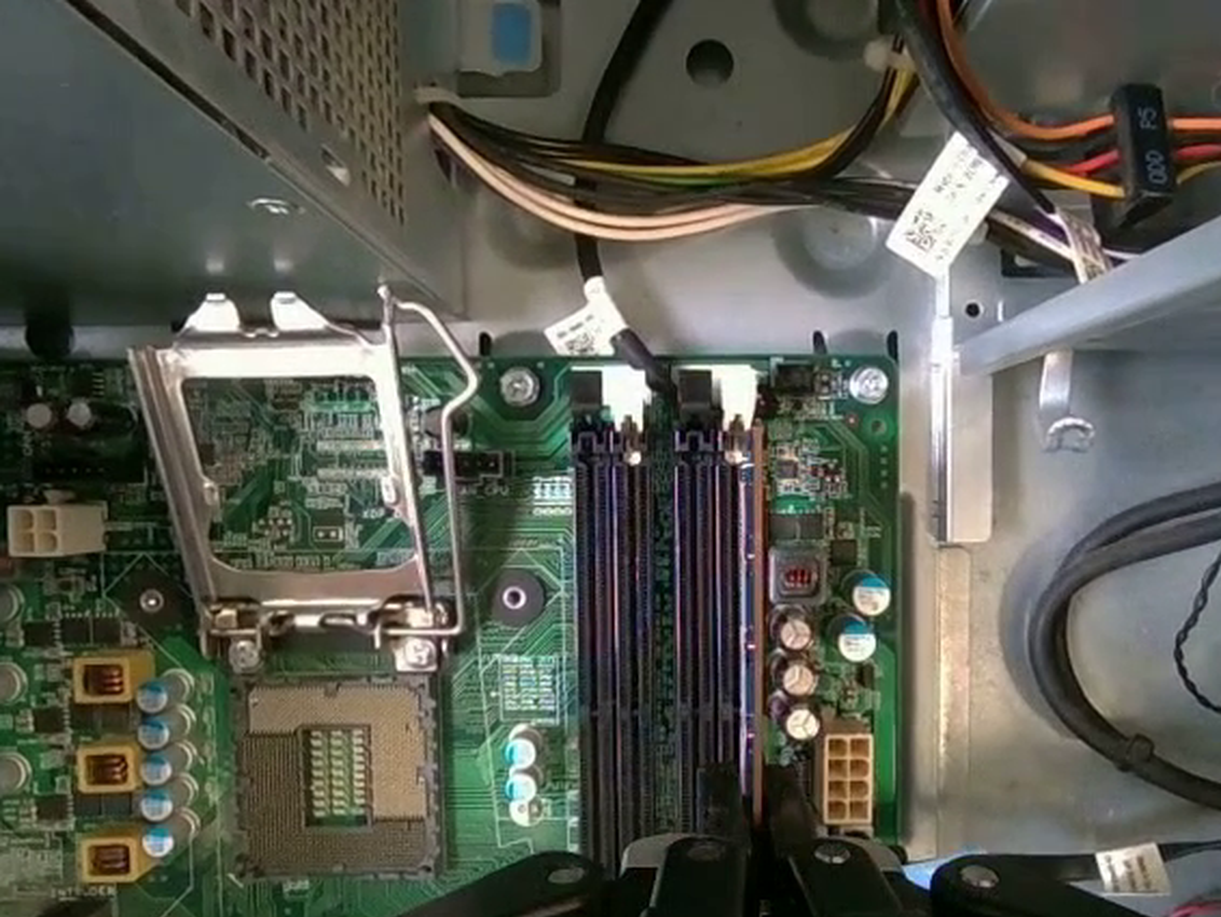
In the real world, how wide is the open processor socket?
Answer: Approx. 0.040 m.
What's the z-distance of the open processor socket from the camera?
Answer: Approx. 0.177 m.
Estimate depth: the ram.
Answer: Approx. 0.170 m.
